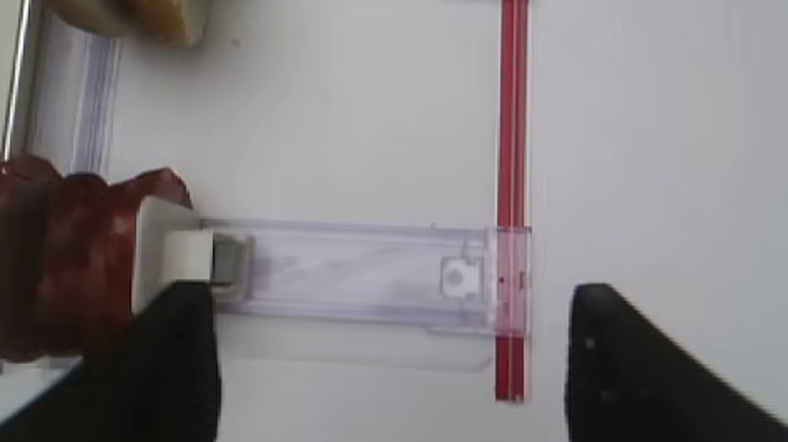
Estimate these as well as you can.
What tool-frame translation puts the tip on the red strip? Round it. Don't use digits.
Four centimetres to the right / eleven centimetres down / fourteen centimetres forward
